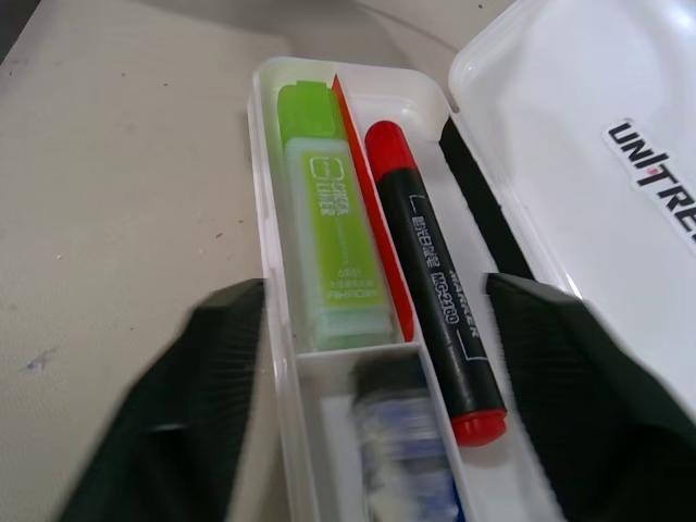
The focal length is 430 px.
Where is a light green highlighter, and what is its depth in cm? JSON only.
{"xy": [346, 299], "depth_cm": 12.8}
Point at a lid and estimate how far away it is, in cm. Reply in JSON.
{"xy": [527, 89], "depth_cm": 17.7}
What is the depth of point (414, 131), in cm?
20.6
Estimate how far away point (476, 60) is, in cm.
19.9
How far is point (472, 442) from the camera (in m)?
0.118
